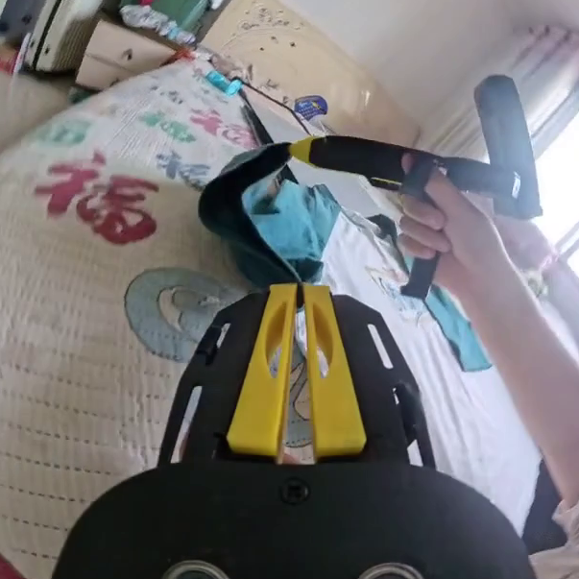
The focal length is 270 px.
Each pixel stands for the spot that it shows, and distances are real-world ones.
Give an estimate of the distance between pixel [349, 239] and pixel [279, 103]. Tell me briefly.
=> About 239.1 centimeters.
What is the true 3D distance from pixel [224, 49] to pixel [433, 391]? Tell me briefly.
=> roughly 361.3 centimeters
is the camera less than 40 centimeters away from pixel [349, 239]
=> No.
What distance is pixel [229, 97] from the camera at? Tell me briefly.
=> Pixel [229, 97] sits about 140.3 centimeters away.
Need depth of pixel [279, 103] from the camera. Tell me briefly.
=> Close to 238.6 centimeters.
What's the camera depth reading for pixel [335, 227]? Tell me briefly.
=> I'd say 79.6 centimeters.
In this picture, how far from the camera is pixel [433, 391]? Tell me briefly.
=> The camera is 51.8 centimeters from pixel [433, 391].
Between pixel [224, 49] and pixel [118, 270], which is nearer the lens? Tell me briefly.
=> It looks like pixel [118, 270] is nearer.
